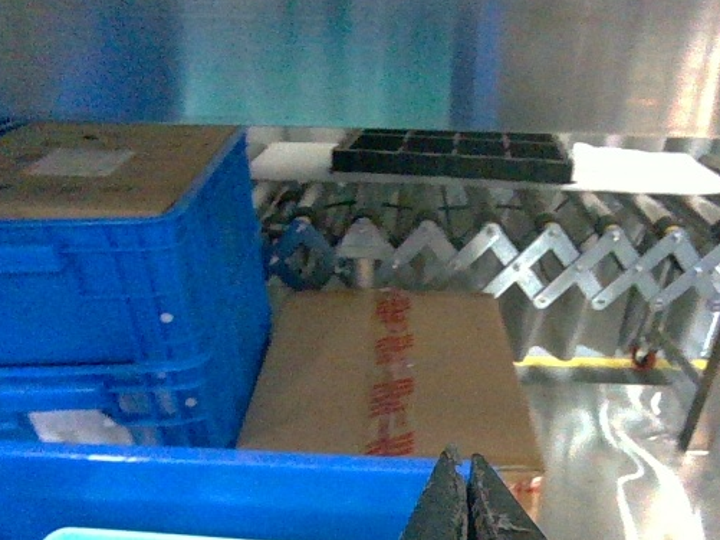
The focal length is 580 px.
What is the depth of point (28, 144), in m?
0.740
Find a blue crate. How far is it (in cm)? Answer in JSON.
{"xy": [33, 292], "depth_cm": 55.7}
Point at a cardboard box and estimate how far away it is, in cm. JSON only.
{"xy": [385, 371], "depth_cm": 84.2}
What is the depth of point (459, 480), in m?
0.091
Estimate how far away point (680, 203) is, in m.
1.115
